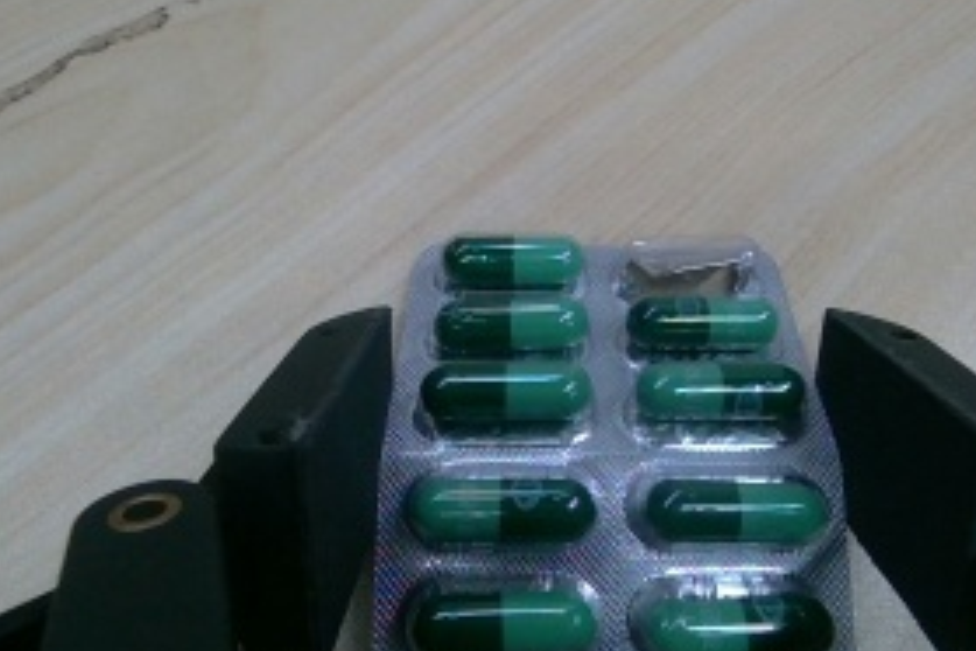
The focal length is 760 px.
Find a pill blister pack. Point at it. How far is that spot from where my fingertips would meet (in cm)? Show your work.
Where the fingertips would meet: at (603, 362), depth: about 11.4 cm
Pill blister pack: at (610, 470), depth: about 8.4 cm
Ahead = object depth - fingertip depth = 8.4 - 11.4 = -3.0 cm
Right of the fingertips: about -0.2 cm
Down from the fingertips: about 1.0 cm
Straight-line distance = sqrt(ahead^2 + right^2 + down^2) = sqrt((-3.0)^2 + (-0.2)^2 + 1.0^2) = 3.2 cm
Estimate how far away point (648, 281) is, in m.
0.10
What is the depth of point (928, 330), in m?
0.12
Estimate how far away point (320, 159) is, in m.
0.14
